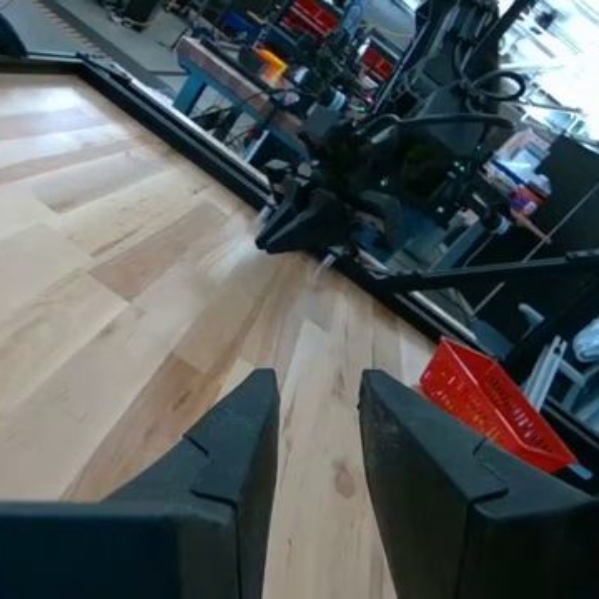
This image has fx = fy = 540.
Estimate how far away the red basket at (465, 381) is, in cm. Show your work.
Real span ≈ 16.7 cm
Opposite edges: (432, 360), (570, 450)
Apparent span = √((570 - 432)² + (450 - 360)²) = 165 px
Depth = focal length · real span / apparent span = 540 · 16.7 / 165 = 54.7 cm
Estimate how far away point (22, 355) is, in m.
0.292
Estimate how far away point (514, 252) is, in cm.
356.2
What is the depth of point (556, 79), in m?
4.731
